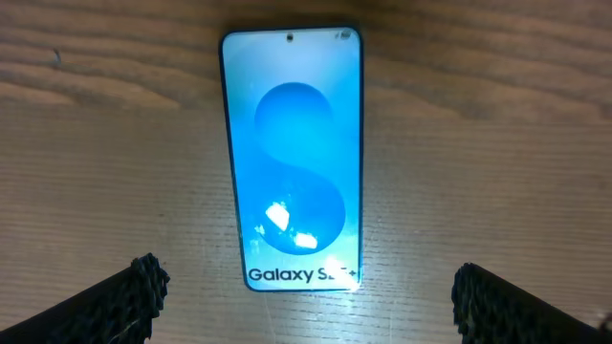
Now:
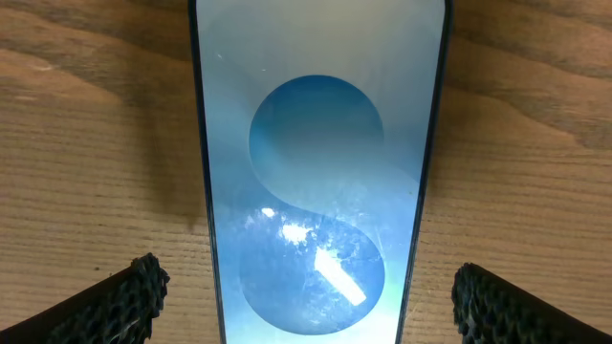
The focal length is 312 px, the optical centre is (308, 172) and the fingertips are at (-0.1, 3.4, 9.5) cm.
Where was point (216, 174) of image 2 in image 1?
[236, 144]
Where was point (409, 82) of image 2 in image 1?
[344, 83]
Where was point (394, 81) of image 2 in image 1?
[335, 83]
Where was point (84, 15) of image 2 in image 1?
[160, 58]
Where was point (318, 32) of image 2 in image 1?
[290, 58]
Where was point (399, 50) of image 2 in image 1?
[336, 65]
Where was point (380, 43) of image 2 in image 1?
[324, 62]
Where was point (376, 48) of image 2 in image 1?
[323, 64]
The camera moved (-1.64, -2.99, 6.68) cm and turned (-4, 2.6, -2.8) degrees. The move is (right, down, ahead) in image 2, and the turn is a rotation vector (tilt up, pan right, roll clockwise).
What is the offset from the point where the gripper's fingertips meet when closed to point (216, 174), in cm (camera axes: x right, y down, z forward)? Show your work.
Same point in image 1: (236, 144)
Lens distortion: small
With the camera's turn undone = (236, 144) rotated by (4, -2.6, 2.8) degrees = (222, 117)
Parallax in y = 117 − 174 = -57 px
Pixels from centre = 117 − 172 = -55 px
Depth = (focal length × move down − pixels from centre × move ahead) ÷ parallax = (312 × (-2.99) − (-55) × 6.68) ÷ (-57) = (-932.88 − (-367.4)) ÷ (-57) = -565.48 ÷ (-57) = 9.9 cm
Right of the camera = (x − centre x) × depth ÷ focal length = (216 − 308) × 9.9 ÷ 312 = -2.9 cm
Down from the camera = (y − centre y) × depth ÷ focal length = (174 − 172) × 9.9 ÷ 312 = 0.1 cm
From the fingertips = (right, down, depth) − fingertips = (-2.9, 0.1, 9.9) − (-0.1, 3.4, 9.5) = (-2.8, -3.3, 0.4) cm
Is that point where the fingertips would close? no
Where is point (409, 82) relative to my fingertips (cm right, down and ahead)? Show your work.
Same point in image 1: (344, 83)
Lens distortion: small
With the camera's turn undone = (344, 83) rotated by (4, -2.6, 2.8) degrees = (335, 61)
Parallax in x = 335 − 409 = -74 px
Pixels from centre = 335 − 308 = 27 px
Depth = (focal length × move right − pixels from centre × move ahead) ÷ parallax = (312 × (-1.64) − 27 × 6.68) ÷ (-74) = (-511.68 − 180.36) ÷ (-74) = -692.04 ÷ (-74) = 9.4 cm
Right of the camera = (x − centre x) × depth ÷ focal length = (409 − 308) × 9.4 ÷ 312 = 3.0 cm
Down from the camera = (y − centre y) × depth ÷ focal length = (82 − 172) × 9.4 ÷ 312 = -2.7 cm
From the fingertips = (right, down, depth) − fingertips = (3.0, -2.7, 9.4) − (-0.1, 3.4, 9.5) = (3.1, -6.1, -0.1) cm
Is that point where the fingertips would close? no
